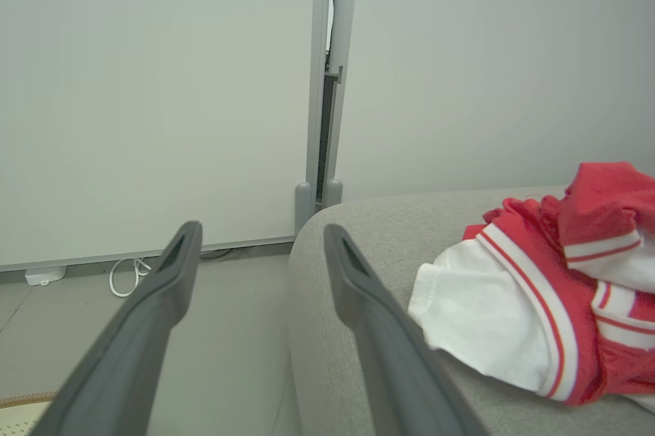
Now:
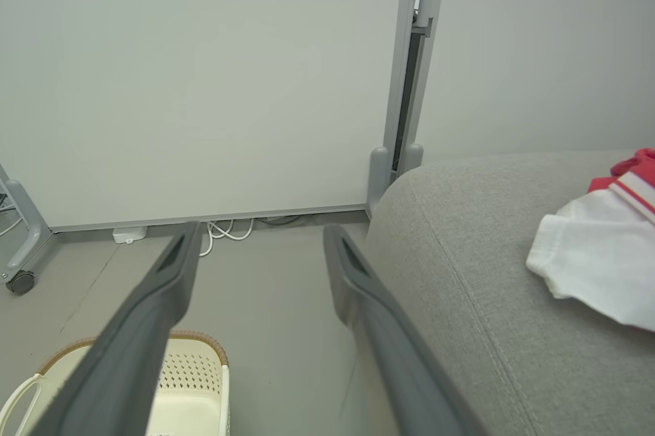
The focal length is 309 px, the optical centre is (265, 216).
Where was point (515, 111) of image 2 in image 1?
[421, 150]
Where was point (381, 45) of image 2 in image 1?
[297, 88]
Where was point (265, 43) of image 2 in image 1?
[184, 83]
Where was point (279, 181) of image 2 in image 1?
[206, 216]
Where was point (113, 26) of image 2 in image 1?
[19, 58]
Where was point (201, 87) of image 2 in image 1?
[119, 122]
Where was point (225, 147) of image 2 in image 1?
[147, 182]
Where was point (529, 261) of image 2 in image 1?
[410, 309]
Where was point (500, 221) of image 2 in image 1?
[390, 266]
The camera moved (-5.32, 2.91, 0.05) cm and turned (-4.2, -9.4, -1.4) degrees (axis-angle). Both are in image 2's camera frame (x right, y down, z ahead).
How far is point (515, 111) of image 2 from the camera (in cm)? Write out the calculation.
Same point in image 1: (421, 150)
Lens distortion: too large to triangulate
Depth ≈ 66.5 cm
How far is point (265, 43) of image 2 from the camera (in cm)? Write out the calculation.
Same point in image 1: (184, 83)
Lens distortion: small
With the camera's turn undone = (184, 83) rotated by (4.2, 9.4, 1.4) degrees = (238, 58)
Parallax in x = 238 − 265 = -27 px
Pixels from centre = 238 − 265 = -27 px
Depth = (focal length × move right − pixels from centre × move ahead) / parallax = (309 × (-5.32) − (-27) × 0.05) / (-27) = (-1643.88 − (-1.35)) / (-27) = -1642.53 / (-27) = 60.8 cm
